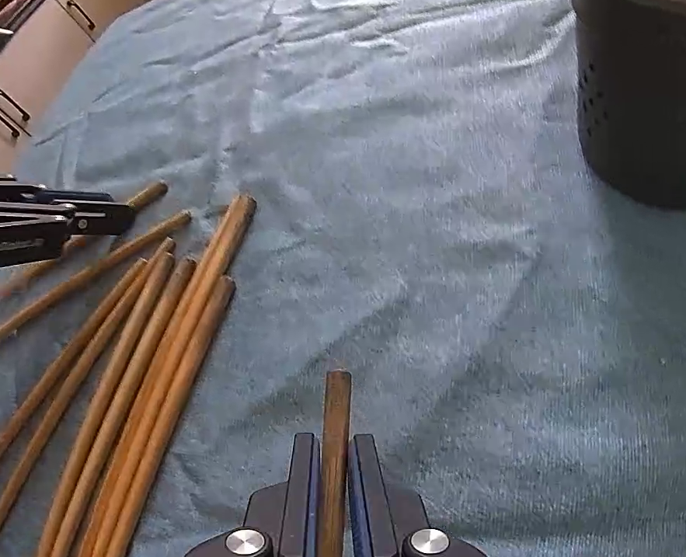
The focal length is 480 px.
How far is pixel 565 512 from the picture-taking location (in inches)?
4.73

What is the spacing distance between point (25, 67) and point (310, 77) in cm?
111.9

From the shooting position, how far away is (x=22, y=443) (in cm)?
21.2

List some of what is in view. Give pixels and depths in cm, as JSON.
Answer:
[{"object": "dark perforated holder", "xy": [672, 50], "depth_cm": 9.9}]

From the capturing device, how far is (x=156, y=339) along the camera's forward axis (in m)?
0.21

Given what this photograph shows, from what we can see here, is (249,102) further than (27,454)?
Yes

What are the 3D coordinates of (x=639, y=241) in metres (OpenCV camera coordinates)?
(0.110, -0.016, 0.153)

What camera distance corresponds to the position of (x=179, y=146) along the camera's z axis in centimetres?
28.1

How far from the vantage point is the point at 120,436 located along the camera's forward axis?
0.19m

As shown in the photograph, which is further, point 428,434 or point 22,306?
point 22,306

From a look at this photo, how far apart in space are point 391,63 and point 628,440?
0.716 ft

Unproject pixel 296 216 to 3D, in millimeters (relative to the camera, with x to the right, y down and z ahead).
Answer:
(-21, -28, 215)

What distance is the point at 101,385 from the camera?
0.20m

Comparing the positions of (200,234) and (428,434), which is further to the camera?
(200,234)

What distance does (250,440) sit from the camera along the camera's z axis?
0.17 meters

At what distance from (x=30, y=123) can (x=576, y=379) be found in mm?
1274

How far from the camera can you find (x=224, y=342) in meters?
0.20

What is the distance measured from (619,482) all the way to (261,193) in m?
0.20
